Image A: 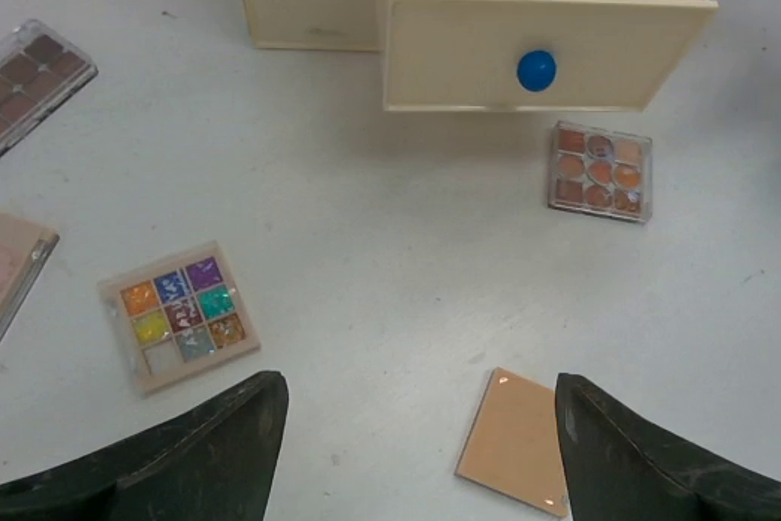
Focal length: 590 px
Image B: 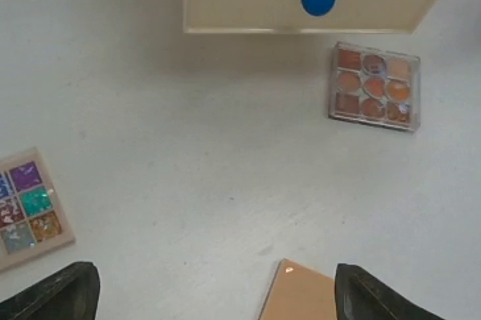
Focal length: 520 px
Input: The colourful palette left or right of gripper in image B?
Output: left
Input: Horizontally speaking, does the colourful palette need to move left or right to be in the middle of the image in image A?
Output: right
